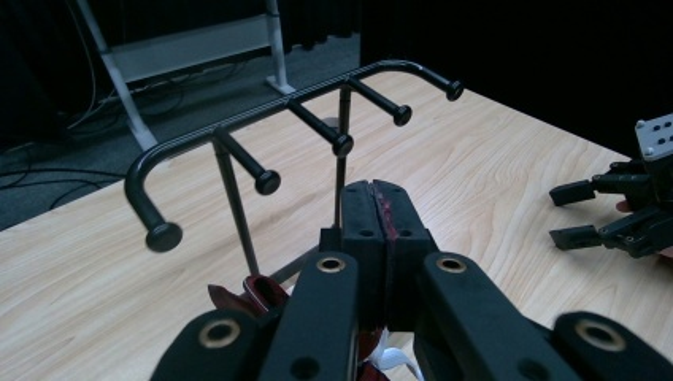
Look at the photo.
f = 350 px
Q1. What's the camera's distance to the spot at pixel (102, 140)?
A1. about 1550 mm

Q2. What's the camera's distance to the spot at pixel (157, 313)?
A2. about 304 mm

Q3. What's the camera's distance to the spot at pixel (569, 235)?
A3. about 332 mm

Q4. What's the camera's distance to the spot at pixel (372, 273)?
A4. about 83 mm

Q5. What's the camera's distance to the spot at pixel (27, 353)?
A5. about 279 mm

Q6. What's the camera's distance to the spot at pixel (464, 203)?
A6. about 399 mm

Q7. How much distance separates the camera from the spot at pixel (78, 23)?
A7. about 1433 mm

